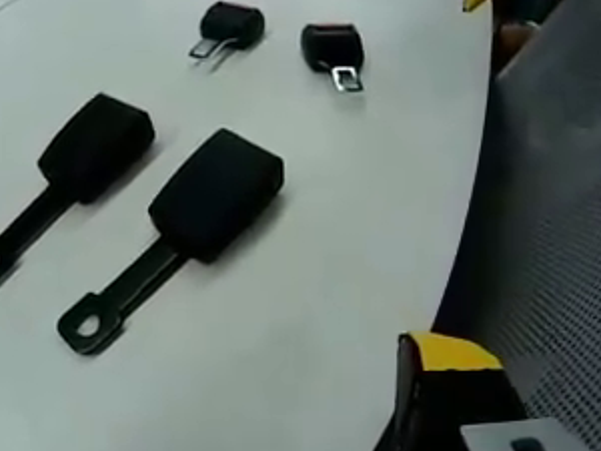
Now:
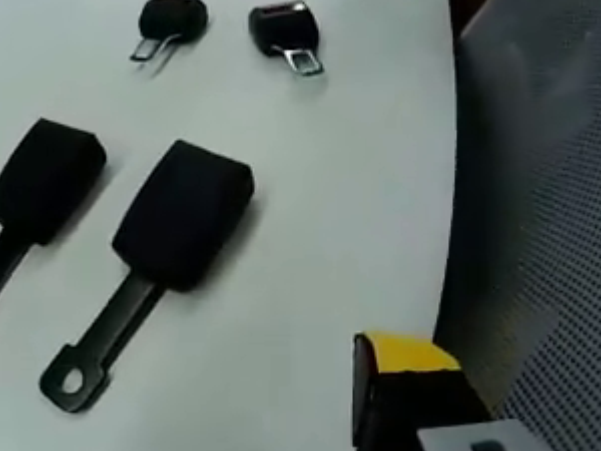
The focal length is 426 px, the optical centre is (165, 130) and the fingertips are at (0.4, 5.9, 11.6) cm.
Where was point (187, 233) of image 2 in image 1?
[217, 210]
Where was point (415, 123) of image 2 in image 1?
[442, 147]
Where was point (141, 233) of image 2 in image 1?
[175, 205]
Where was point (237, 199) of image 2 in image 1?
[267, 186]
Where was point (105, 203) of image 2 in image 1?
[147, 174]
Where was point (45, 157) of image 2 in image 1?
[99, 127]
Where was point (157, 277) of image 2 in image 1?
[182, 246]
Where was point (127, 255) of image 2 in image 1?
[160, 222]
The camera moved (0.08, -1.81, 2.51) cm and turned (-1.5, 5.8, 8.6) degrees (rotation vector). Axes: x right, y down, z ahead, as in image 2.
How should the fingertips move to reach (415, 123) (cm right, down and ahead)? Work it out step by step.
Same point in image 1: (442, 147)
Lens distortion: too large to triangulate
Estimated depth ≈ 25.6 cm
Right of the camera ≈ 17.1 cm
Down from the camera ≈ -0.5 cm
Offset = (right, down, depth) - fingertips = (17.1, -0.5, 25.6) - (0.4, 5.9, 11.6) = (16.7, -6.4, 14.0) cm
Between the fingers? no
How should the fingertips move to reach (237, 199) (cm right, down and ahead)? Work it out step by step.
Same point in image 1: (267, 186)
Lens distortion: small
Corrected for the turn = (267, 186) rotated by (1.5, -5.8, -8.6) degrees = (228, 161)
Disparity in y = 161 - 199 = -38 px
Pixels from centre = 161 - 130 = 31 px
Depth = (focal length · move down - pixels from centre · move ahead) / disparity = (426 · (-1.81) - 31 · 2.51) / (-38) = (-771.06 - 77.81) / (-38) = -848.87 / (-38) = 22.3 cm
Right of the camera = (x - centre x) · depth / focal length = (237 - 165) · 22.3 / 426 = 3.8 cm
Down from the camera = (y - centre y) · depth / focal length = (199 - 130) · 22.3 / 426 = 3.6 cm
Offset = (right, down, depth) - fingertips = (3.8, 3.6, 22.3) - (0.4, 5.9, 11.6) = (3.4, -2.3, 10.7) cm
Between the fingers? no
